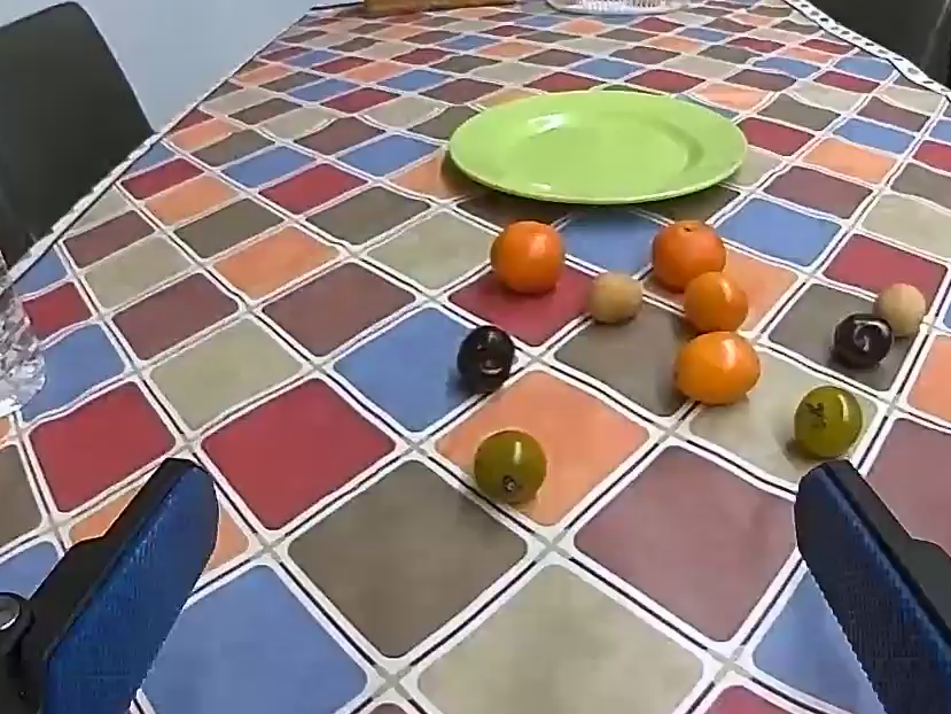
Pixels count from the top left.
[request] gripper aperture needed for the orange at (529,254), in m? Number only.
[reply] 0.036
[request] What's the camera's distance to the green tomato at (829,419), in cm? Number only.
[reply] 24.8
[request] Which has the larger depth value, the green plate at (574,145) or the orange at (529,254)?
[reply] green plate
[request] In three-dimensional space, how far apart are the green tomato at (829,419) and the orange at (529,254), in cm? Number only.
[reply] 17.1
